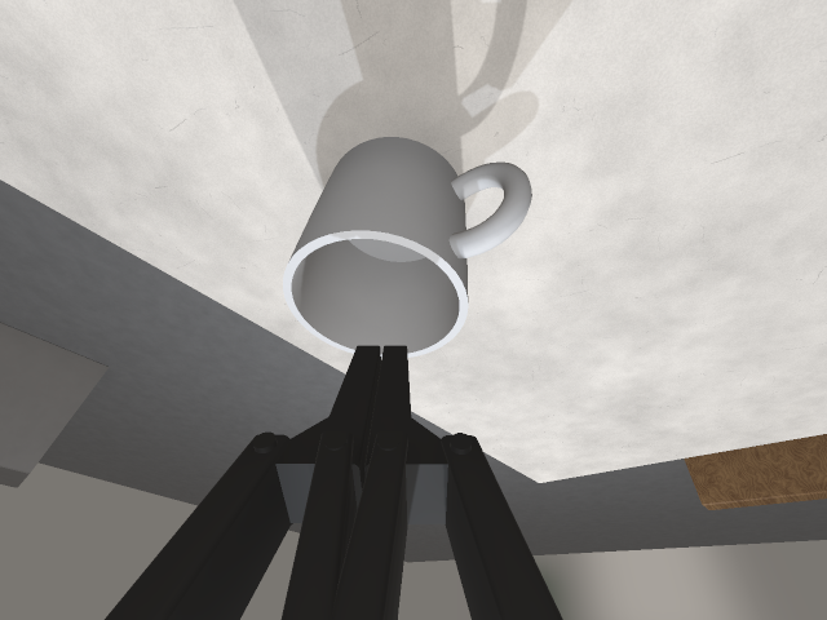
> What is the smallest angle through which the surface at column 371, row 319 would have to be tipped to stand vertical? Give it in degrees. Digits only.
0
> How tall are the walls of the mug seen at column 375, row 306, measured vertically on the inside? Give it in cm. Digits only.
6.5
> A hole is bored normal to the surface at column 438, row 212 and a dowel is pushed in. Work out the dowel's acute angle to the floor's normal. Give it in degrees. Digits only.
90
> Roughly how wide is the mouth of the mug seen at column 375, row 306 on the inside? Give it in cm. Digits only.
6.6
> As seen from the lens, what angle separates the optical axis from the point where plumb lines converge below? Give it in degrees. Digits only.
48
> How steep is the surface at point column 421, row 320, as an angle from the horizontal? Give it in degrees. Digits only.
90
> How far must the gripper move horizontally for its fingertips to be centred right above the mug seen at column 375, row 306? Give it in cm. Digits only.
1.0
